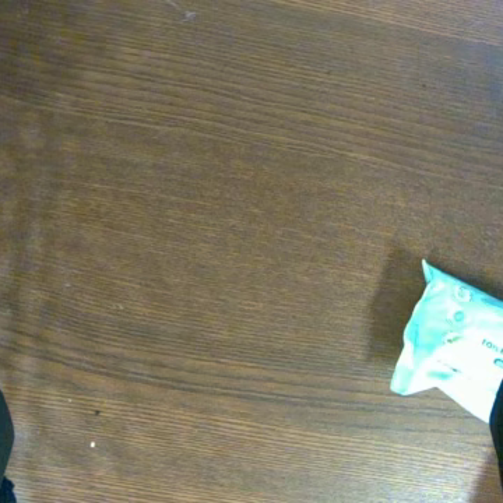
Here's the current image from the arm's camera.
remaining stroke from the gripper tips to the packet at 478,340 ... 14.3cm
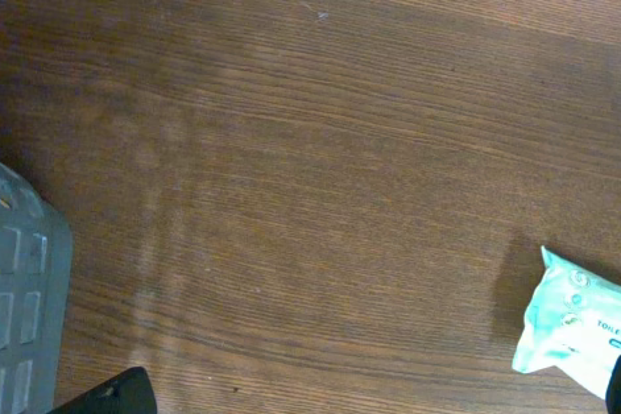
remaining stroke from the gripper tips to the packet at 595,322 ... 14.5cm
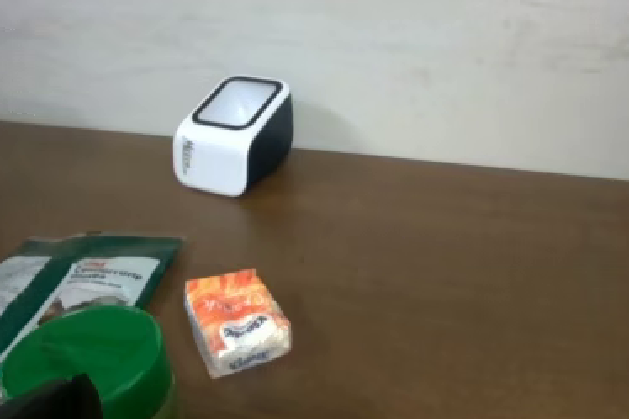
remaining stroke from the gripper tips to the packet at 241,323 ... 20.7cm
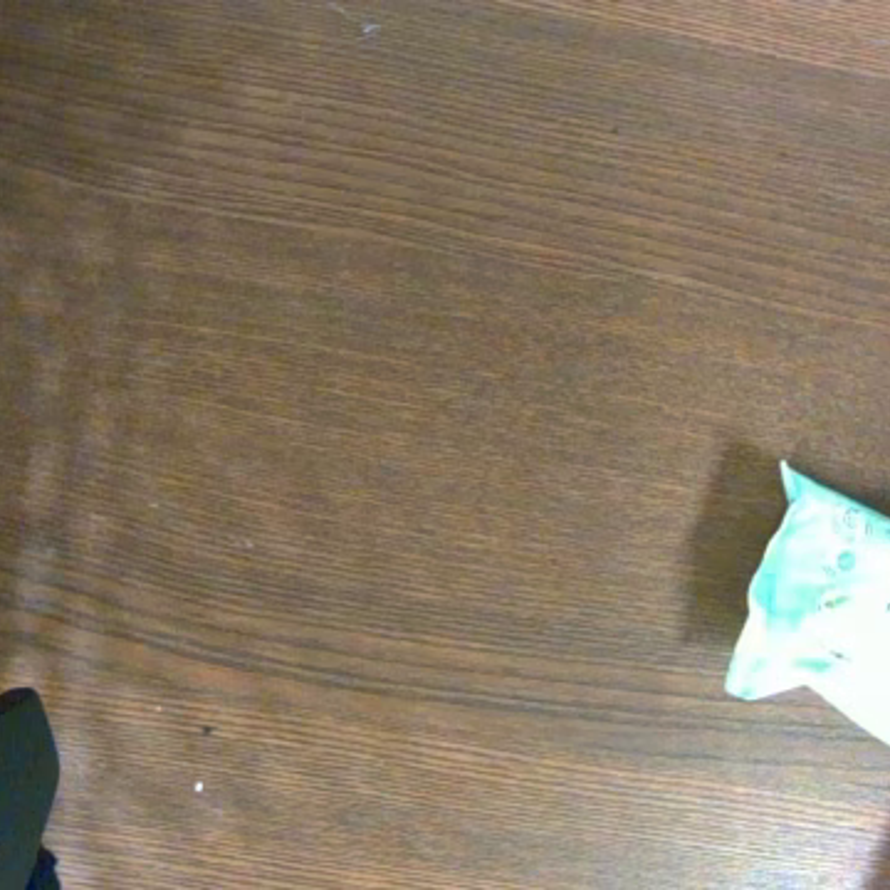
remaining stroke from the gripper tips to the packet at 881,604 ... 14.5cm
